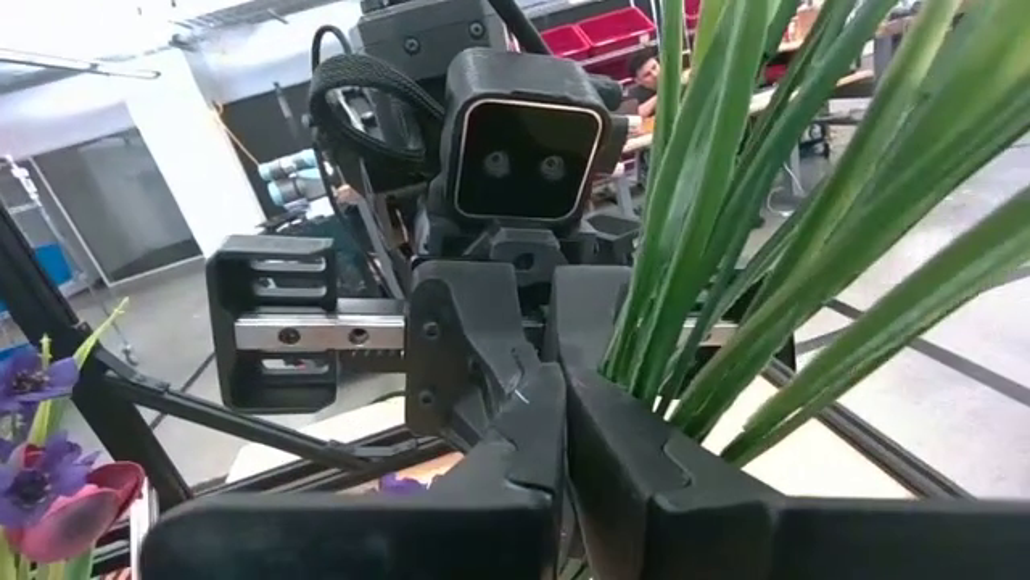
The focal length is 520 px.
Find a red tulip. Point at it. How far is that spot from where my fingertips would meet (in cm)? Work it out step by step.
Where the fingertips would meet: at (567, 381), depth: about 10.9 cm
Red tulip: at (84, 514), depth: about 22.0 cm
Ahead = object depth - fingertip depth = 22.0 - 10.9 = 11.1 cm
Right of the fingertips: about -19.6 cm
Down from the fingertips: about 7.7 cm
Distance = sqrt(ahead^2 + right^2 + down^2) = sqrt(11.1^2 + (-19.6)^2 + 7.7^2) = 23.8 cm
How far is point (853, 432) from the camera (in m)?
0.489
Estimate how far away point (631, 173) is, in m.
3.195
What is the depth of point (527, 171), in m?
0.169
